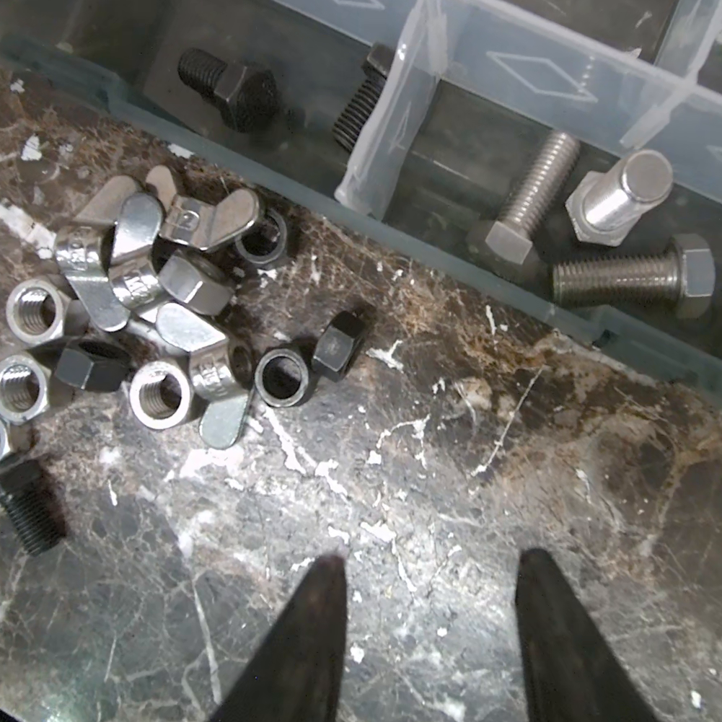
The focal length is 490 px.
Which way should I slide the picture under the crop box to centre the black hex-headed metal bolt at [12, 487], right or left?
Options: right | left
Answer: right
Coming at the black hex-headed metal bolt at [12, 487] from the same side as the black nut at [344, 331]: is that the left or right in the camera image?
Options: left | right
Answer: right
